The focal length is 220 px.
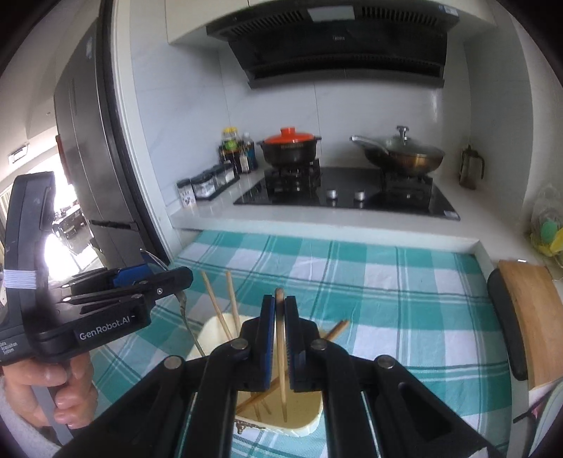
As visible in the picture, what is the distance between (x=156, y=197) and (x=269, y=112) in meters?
0.696

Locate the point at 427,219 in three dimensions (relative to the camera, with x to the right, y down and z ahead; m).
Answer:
(0.427, -0.069, 0.507)

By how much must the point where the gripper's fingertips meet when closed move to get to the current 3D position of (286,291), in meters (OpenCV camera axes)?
(0.017, 0.067, 0.332)

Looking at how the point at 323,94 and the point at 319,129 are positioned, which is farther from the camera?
the point at 319,129

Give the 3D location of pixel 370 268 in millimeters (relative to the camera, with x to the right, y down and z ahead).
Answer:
(218, 57, 474)

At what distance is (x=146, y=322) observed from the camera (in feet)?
0.339

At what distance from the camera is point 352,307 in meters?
0.398

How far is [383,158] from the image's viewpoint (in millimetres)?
575

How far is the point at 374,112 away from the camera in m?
0.789

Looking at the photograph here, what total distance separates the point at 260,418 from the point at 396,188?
73.7cm

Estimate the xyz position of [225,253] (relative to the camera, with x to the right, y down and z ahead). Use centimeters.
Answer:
(-15.0, 2.8, 60.7)

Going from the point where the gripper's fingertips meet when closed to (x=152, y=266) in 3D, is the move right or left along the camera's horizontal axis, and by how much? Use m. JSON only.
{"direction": "left", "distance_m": 0.123}

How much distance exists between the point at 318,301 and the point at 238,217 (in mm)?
374

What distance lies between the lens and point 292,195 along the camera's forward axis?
733mm

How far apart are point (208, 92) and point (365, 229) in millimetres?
957

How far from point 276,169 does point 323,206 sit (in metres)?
0.295

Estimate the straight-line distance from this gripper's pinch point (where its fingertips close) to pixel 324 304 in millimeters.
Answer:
313

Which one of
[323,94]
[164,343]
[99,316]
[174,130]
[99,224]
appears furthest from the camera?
[99,224]

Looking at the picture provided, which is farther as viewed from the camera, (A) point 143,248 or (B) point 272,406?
(A) point 143,248

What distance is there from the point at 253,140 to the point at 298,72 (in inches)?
17.89

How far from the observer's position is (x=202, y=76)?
76.3 cm

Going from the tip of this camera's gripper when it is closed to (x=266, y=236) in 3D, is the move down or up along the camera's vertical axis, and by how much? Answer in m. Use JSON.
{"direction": "up", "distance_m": 0.058}

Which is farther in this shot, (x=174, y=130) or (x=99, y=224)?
(x=99, y=224)

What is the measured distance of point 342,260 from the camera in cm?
51.1

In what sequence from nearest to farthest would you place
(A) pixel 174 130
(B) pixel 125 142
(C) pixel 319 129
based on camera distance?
(B) pixel 125 142
(A) pixel 174 130
(C) pixel 319 129

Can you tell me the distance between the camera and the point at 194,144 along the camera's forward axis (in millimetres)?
838

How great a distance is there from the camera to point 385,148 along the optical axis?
0.541 m
